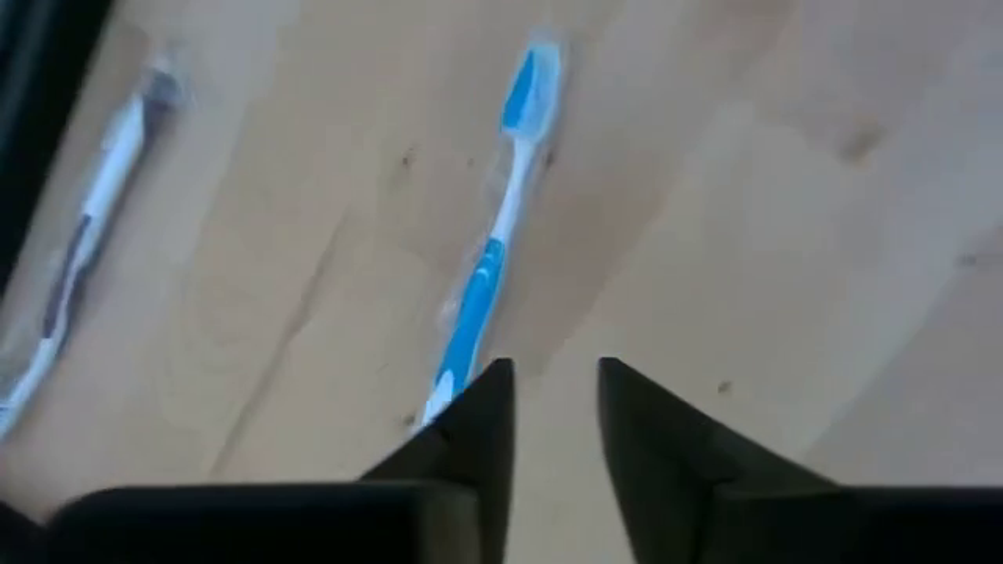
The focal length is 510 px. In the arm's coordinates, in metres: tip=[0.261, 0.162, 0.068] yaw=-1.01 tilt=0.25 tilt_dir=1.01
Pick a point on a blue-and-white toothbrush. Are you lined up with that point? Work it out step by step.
Blue-and-white toothbrush: pixel (488, 271)
Spot straight below the gripper: (558, 313)
Offset right in the picture ≈ -0.026 m
Offset up in the picture ≈ 0.015 m
Picture right, in the arm's axes = (cos(yaw), sin(yaw)) = (cos(-1.01), sin(-1.01)) = (0.532, -0.847)
Picture up, in the arm's axes = (-sin(yaw), cos(yaw)) = (0.847, 0.532)
Move = offset right * picture right + offset up * picture up = -0.026 * (0.532, -0.847) + 0.015 * (0.847, 0.532) = (-0.001, 0.030) m
Goal = tip + move = (0.261, 0.162) + (-0.001, 0.030) = (0.260, 0.192) m
Length of the move = sqrt((-0.001)^2 + 0.030^2) = 0.030 m
Lined up (within 0.02 m)? 0.030 >= 0.02, so no
